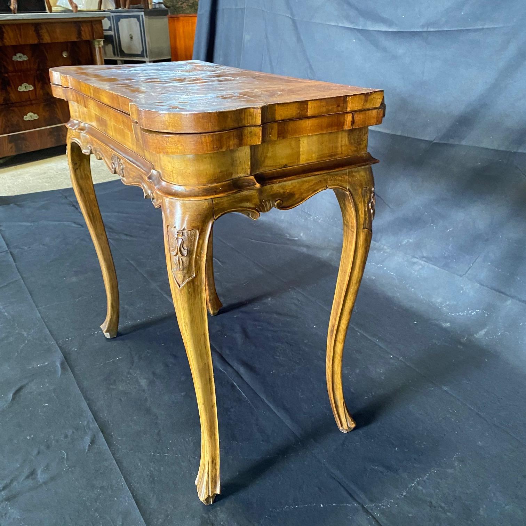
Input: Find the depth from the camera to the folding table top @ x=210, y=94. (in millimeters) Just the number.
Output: 1442
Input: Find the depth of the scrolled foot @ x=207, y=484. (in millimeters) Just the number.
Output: 1579
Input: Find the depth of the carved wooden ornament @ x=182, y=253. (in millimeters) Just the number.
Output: 1343
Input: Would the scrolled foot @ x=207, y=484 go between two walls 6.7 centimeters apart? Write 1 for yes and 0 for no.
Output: 1
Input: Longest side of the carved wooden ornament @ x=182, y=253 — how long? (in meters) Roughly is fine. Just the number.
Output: 0.11
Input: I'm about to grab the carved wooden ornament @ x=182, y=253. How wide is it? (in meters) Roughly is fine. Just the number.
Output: 0.04
